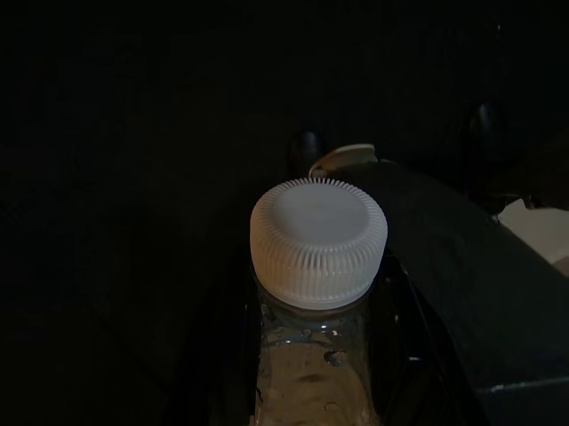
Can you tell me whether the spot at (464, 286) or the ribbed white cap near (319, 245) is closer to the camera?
ribbed white cap near (319, 245)
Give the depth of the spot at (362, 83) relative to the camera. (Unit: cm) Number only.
57.3
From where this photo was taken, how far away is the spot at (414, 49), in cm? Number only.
56.6
